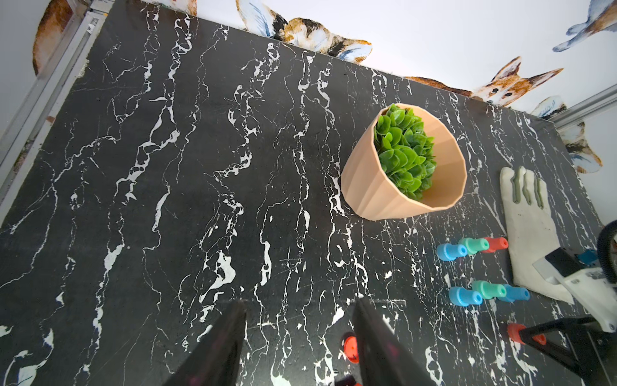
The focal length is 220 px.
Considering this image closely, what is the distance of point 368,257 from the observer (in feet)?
1.071

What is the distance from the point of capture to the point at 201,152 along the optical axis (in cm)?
31.1

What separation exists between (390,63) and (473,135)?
24.9cm

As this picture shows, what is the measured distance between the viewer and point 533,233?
428 millimetres

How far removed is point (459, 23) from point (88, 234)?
677 millimetres

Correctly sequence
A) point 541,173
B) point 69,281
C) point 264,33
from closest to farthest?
point 69,281
point 264,33
point 541,173

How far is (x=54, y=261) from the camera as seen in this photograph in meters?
0.228

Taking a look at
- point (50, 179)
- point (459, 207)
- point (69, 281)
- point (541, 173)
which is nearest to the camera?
point (69, 281)

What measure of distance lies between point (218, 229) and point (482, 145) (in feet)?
1.924

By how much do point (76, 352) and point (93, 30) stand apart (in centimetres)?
40.9

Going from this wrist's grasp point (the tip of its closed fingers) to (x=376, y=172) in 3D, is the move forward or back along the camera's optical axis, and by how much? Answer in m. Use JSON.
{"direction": "forward", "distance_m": 0.146}

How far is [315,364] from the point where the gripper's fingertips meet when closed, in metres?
0.224

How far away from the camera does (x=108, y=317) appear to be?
0.225 meters

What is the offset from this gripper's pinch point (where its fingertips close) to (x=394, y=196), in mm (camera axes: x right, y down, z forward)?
(102, -43, 142)

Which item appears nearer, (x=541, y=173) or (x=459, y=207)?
(x=459, y=207)

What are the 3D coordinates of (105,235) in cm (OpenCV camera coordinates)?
(-22.5, 5.1, 24.7)

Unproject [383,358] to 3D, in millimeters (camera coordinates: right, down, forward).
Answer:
(23, 46, 62)

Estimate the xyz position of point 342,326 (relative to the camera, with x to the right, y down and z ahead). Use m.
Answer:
(0.054, 0.170, 0.284)

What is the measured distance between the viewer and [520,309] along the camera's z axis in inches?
14.60

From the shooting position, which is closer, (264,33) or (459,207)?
(459,207)

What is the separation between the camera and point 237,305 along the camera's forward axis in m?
0.089

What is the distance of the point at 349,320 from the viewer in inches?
11.38

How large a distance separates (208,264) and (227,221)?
5.3 centimetres

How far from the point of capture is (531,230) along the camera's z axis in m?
0.430

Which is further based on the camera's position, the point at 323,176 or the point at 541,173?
the point at 541,173

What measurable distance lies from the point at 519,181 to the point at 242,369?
61.3 cm

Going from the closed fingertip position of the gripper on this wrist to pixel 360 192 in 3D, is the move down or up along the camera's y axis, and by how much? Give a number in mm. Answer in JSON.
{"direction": "up", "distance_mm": 45}
